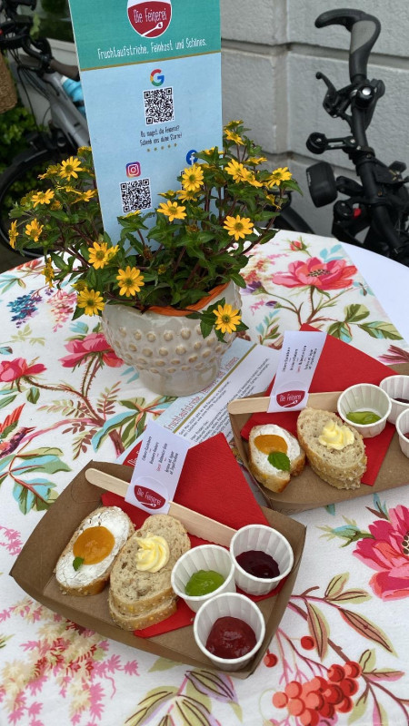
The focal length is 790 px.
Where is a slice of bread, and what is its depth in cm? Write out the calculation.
Pixel: (146, 583)
Endpoints: (124, 616), (172, 516)
Apparent size = √((172 - 124)² + (616 - 516)²) = 111 px
Real size ≈ 8.9 cm
Depth = focal length · real size / apparent size = 790 · 8.9 / 111 = 63.3 cm
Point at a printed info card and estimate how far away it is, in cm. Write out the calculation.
Pixel: (157, 469)
Endpoints: (146, 511), (166, 429)
Apparent size = √((166 - 146)² + (511 - 429)²) = 84 px
Real size ≈ 7.3 cm
Depth = focal length · real size / apparent size = 790 · 7.3 / 84 = 68.7 cm
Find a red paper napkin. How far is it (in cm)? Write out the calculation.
Pixel: (204, 497)
Endpoints: (164, 632), (224, 436)
Apparent size = √((224 - 164)² + (632 - 436)²) = 205 px
Real size ≈ 18.1 cm
Depth = focal length · real size / apparent size = 790 · 18.1 / 205 = 69.8 cm
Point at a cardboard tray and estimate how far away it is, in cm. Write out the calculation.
Pixel: (97, 605)
Endpoints: (24, 548), (280, 616)
Apparent size = √((280 - 24)² + (616 - 548)²) = 265 px
Real size ≈ 21.9 cm
Depth = focal length · real size / apparent size = 790 · 21.9 / 265 = 65.3 cm
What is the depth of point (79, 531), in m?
0.687
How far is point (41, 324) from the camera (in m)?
1.009
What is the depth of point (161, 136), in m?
0.756
